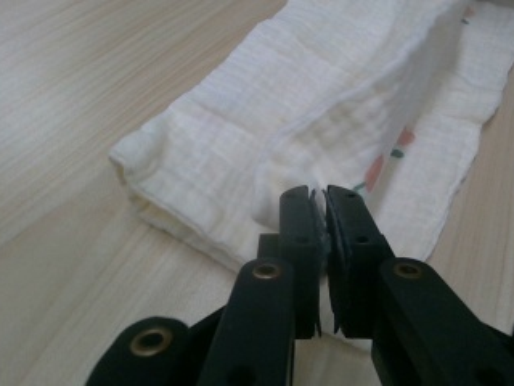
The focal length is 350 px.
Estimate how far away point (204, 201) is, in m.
0.130
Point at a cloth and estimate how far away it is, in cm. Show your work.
Position in the image: (349, 100)
Edge pixels: (127, 135), (477, 135)
Size in the image = 477 - 127 = 350 px
Real size ≈ 17.2 cm
Distance from the camera = focal length * real size / size in the image = 350 * 17.2 / 350 = 17.2 cm
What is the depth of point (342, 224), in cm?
8.5
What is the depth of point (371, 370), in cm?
11.7
